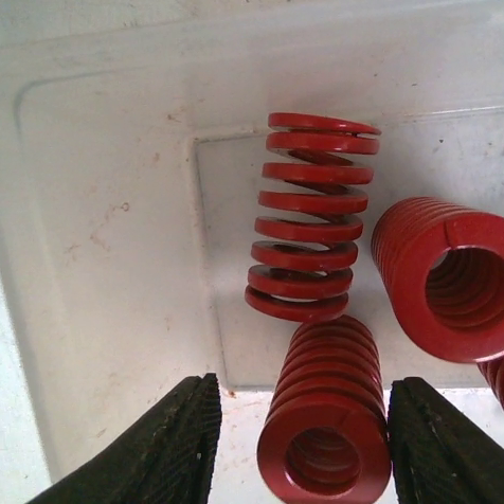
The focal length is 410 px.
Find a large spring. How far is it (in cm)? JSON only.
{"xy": [471, 305], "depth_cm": 8.8}
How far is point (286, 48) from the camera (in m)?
0.12
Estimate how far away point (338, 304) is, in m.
0.10
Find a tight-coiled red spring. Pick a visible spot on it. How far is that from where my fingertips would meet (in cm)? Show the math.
Where the fingertips would meet: at (308, 400), depth ~ 9.5 cm
Tight-coiled red spring: at (300, 284), depth ~ 9.9 cm
Forward = object depth - fingertip depth = 9.9 - 9.5 = 0.4 cm
Right of the fingertips ~ -0.2 cm
Down from the fingertips ~ -2.7 cm
Total distance = sqrt(forward**2 + right**2 + down**2) = sqrt(0.4**2 + (-0.2)**2 + (-2.7)**2) = 2.7 cm
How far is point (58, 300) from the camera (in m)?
0.15
